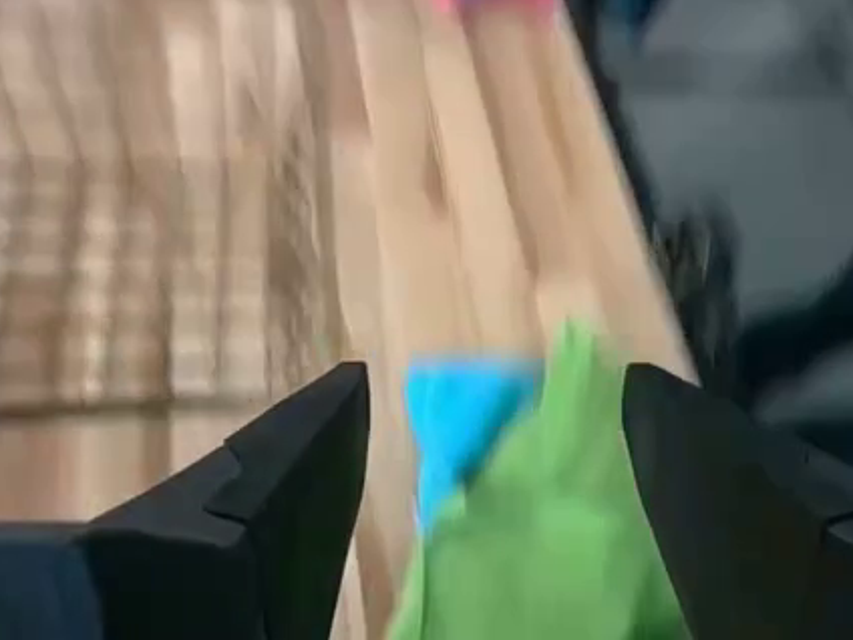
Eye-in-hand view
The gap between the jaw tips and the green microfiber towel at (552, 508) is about 0.248 meters.
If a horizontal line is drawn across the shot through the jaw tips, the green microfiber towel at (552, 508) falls below it.
